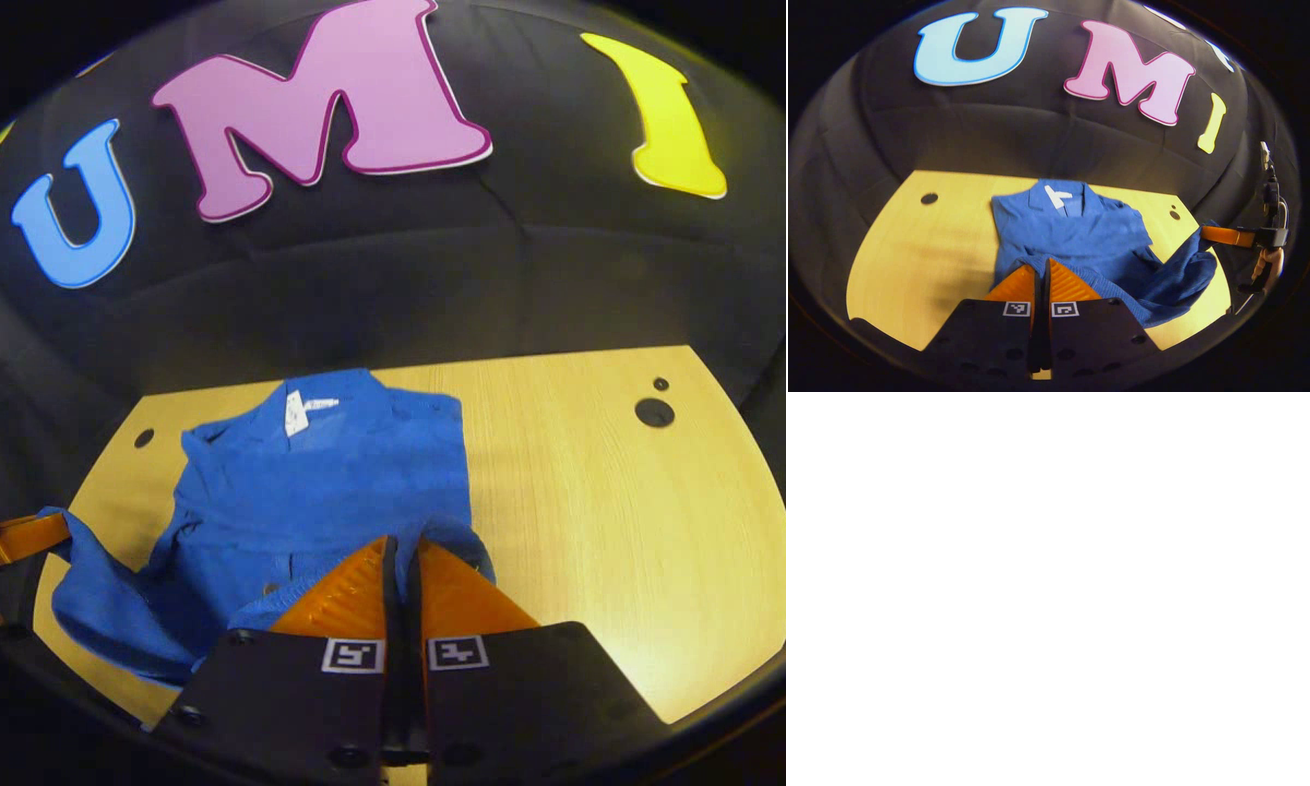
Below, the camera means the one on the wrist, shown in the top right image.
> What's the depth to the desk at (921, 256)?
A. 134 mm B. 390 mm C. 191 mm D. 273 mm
D. 273 mm
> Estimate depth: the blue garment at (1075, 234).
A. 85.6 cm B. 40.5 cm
B. 40.5 cm
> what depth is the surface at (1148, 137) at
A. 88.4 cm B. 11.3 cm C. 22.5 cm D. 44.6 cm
D. 44.6 cm
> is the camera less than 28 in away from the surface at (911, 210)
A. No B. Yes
B. Yes
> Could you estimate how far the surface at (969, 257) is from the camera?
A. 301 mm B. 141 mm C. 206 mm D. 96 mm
A. 301 mm
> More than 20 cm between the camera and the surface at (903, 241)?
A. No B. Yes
B. Yes
